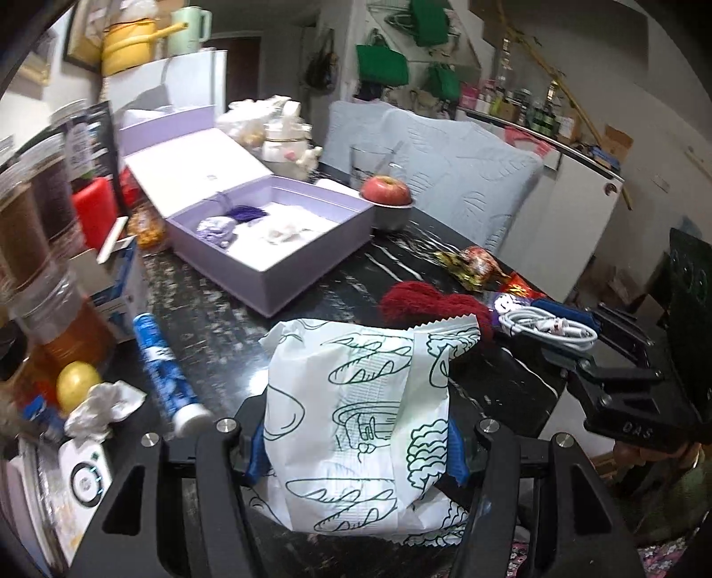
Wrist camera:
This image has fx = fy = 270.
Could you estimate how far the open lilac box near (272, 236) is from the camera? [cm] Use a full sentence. The distance from the camera to the open lilac box near (272, 236) is 37.8 cm.
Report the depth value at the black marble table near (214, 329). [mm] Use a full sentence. The estimated depth of the black marble table near (214, 329) from the camera is 256 mm.
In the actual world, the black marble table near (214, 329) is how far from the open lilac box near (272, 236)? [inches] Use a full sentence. From the black marble table near (214, 329) to the open lilac box near (272, 236) it is 6.9 in.
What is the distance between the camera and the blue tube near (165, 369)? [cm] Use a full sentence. The camera is separated from the blue tube near (165, 369) by 18.2 cm.
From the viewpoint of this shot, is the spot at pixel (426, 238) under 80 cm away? Yes
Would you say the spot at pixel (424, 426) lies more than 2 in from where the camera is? Yes
